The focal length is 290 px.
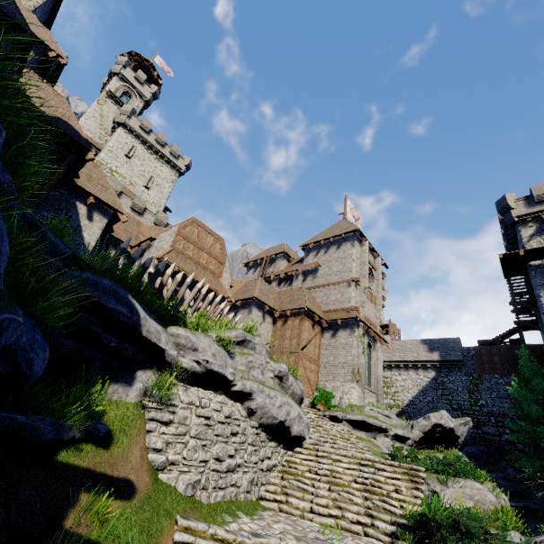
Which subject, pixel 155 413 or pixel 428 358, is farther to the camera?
pixel 428 358

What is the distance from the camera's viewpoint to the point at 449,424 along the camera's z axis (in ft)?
69.2

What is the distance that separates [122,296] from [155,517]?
4.50 metres

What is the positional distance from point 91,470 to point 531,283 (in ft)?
111

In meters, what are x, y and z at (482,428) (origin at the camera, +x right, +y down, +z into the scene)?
(20.55, 15.26, 28.24)

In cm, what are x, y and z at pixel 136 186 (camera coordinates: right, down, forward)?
(-1861, -1170, 3948)

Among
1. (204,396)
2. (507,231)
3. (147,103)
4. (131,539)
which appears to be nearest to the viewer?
(131,539)

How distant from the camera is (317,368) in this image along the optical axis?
2355cm

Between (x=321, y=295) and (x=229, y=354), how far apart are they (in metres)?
17.9

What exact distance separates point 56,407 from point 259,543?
5.25 m

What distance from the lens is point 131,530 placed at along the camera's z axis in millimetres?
5164

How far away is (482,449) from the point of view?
26.3m

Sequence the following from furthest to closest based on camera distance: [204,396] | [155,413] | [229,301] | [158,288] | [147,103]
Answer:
[147,103], [229,301], [158,288], [204,396], [155,413]

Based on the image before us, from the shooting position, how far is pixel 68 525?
14.3 feet

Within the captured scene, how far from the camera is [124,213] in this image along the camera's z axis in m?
16.1

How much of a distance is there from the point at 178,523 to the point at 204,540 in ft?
2.09

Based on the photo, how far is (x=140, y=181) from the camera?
40.0m

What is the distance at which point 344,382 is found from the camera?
21.9m

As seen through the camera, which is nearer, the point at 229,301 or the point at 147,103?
the point at 229,301

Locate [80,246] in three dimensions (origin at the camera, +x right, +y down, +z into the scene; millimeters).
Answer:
(-9676, -1305, 14554)

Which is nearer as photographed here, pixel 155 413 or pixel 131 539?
pixel 131 539

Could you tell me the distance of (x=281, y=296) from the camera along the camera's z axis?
90.2 feet

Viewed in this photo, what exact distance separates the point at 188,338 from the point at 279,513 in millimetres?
6251
